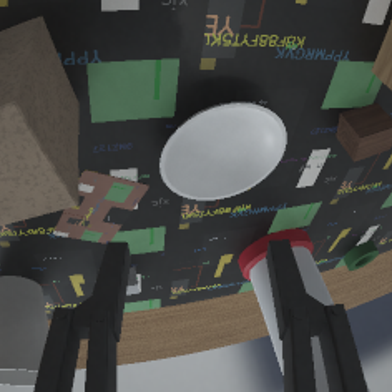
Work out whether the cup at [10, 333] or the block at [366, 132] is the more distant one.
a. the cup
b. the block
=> a
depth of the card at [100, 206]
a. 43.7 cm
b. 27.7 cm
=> b
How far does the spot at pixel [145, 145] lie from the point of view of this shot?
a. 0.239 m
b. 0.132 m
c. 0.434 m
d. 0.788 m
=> a
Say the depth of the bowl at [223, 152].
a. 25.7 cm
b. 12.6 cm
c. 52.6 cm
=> a
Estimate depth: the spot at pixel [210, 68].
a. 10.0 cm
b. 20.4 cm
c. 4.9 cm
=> b
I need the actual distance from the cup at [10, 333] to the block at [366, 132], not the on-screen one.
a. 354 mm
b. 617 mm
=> a
